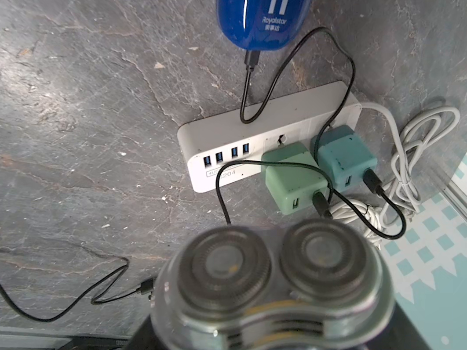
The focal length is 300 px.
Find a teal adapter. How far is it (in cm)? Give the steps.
Location: (344, 156)
Edge pixels: (324, 134), (361, 181)
Apparent size = √((361 - 324)² + (181 - 134)²) = 60 px
Real size ≈ 4.9 cm
Distance from the camera = focal length × real size / apparent size = 300 × 4.9 / 60 = 24.5 cm
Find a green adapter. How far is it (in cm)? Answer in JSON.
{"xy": [291, 184], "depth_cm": 22.7}
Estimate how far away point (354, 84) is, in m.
0.290
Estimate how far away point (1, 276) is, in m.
0.253
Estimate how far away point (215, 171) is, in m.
0.234
